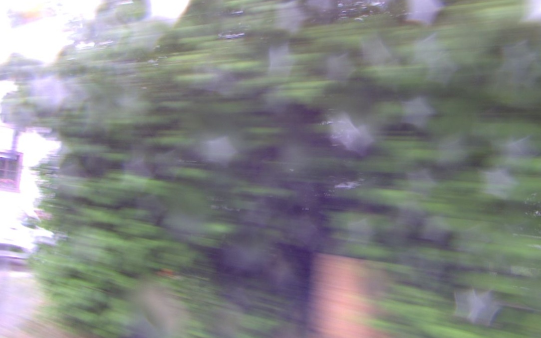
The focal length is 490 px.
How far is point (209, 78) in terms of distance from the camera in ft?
10.0

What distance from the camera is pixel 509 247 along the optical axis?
7.88ft

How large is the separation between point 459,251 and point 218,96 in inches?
80.6

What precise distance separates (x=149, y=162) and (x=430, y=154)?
92.9 inches

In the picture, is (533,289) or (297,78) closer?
(533,289)

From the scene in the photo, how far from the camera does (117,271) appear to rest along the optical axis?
394 centimetres

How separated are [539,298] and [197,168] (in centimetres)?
262

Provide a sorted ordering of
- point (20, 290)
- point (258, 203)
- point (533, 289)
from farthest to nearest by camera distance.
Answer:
point (20, 290), point (258, 203), point (533, 289)

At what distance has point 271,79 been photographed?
129 inches

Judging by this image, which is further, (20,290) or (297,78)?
(20,290)

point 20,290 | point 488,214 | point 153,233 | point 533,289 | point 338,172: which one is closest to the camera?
point 533,289

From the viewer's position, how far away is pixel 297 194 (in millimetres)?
3797

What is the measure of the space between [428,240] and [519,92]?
100 centimetres

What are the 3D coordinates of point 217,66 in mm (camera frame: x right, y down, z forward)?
(-305, -579, 3058)

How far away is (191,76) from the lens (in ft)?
10.3

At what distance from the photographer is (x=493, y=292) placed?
2.56 m

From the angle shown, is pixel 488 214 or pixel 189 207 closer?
pixel 488 214

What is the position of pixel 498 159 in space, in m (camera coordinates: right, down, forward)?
(1.33, -0.06, 2.80)

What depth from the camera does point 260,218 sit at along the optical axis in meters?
3.82

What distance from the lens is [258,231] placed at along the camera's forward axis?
376 centimetres

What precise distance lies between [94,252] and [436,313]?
2.57 metres

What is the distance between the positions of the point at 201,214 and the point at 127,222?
2.15 feet

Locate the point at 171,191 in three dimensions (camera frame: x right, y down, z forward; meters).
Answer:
(-0.77, 0.18, 3.95)
